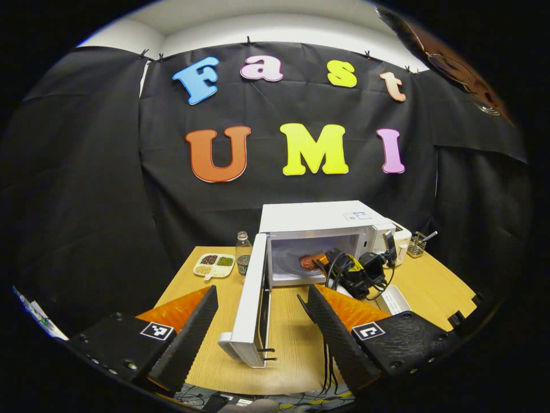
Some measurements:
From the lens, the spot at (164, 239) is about 78.4 centimeters away.
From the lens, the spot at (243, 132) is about 77.0 centimeters away.
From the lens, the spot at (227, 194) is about 81.2 centimeters away.
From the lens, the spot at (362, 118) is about 79.3 centimeters away.
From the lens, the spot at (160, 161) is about 70.7 centimeters away.
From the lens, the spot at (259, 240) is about 42.4 centimeters away.
